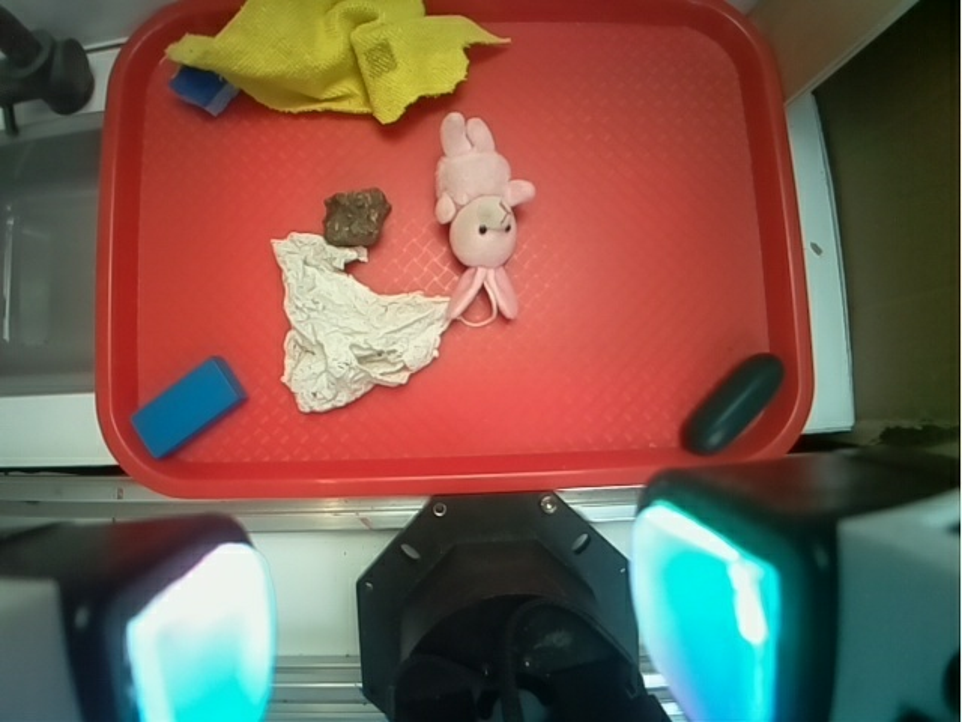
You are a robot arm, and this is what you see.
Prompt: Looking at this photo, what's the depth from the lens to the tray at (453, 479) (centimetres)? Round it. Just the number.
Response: 28

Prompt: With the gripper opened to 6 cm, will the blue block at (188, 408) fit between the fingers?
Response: Yes

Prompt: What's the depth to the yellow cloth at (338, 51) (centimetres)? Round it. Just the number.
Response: 27

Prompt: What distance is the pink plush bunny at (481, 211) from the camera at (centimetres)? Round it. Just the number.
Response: 26

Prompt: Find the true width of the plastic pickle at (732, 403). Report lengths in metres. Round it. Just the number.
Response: 0.03

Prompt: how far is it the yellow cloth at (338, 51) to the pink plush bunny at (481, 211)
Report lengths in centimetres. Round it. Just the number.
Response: 13

